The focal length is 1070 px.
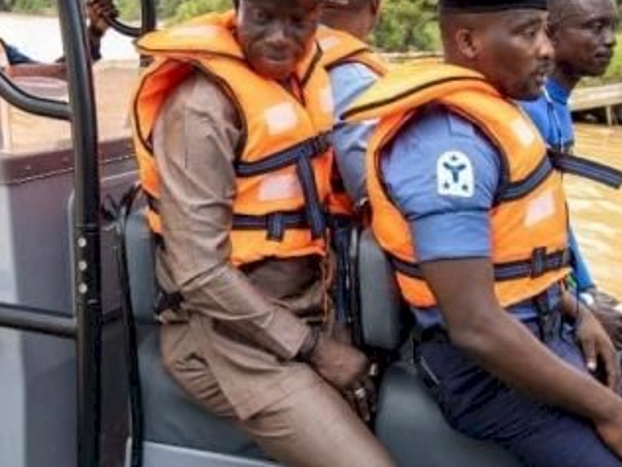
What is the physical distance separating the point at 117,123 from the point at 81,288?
0.76 metres

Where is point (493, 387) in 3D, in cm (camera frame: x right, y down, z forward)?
(29, 25, 177)

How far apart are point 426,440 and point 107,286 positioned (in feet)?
2.28

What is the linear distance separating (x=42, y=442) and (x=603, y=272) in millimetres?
6654

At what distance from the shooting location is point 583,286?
2.59 meters

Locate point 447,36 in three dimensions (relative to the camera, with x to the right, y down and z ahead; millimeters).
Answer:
(237, -344, 1883)

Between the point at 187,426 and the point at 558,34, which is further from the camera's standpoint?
the point at 558,34

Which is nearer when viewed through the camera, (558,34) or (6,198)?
(6,198)

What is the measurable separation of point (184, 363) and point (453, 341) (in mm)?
489

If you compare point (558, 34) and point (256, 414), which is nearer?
point (256, 414)

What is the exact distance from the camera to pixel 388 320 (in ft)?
6.13

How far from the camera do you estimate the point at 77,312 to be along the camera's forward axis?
5.77 ft

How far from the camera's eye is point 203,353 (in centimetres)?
186

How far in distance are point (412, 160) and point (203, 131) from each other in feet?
1.14

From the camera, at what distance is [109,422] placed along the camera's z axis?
2.16 m

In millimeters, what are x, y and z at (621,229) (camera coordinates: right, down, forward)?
(2655, -41, 9541)

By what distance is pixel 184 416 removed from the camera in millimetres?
1962

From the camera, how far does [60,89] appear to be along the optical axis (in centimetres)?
227

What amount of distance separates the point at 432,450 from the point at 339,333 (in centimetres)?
25

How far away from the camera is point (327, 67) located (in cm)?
229

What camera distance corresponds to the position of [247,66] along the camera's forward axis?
1867 mm
